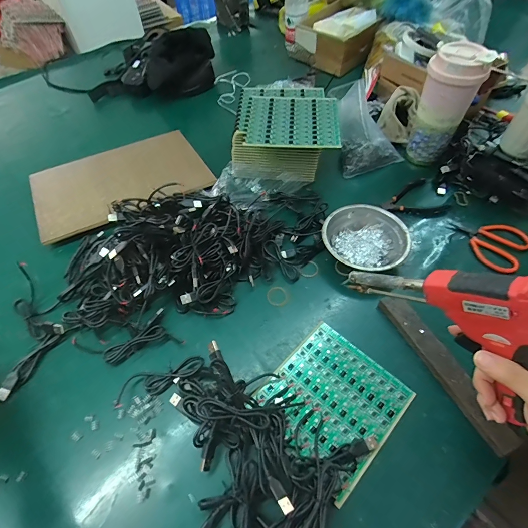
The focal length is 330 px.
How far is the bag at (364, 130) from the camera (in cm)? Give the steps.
Opposite edges: (356, 80), (398, 162)
Actual size ~ 17.2 cm
Apparent size = sqrt((398 - 356)**2 + (162 - 80)**2) = 92 px
Distance = focal length * actual size / apparent size = 330 * 17.2 / 92 = 61.7 cm
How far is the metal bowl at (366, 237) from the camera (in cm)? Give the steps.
Opposite edges: (321, 237), (410, 237)
Actual size ~ 13.7 cm
Apparent size = 410 - 321 = 89 px
Distance = focal length * actual size / apparent size = 330 * 13.7 / 89 = 50.8 cm
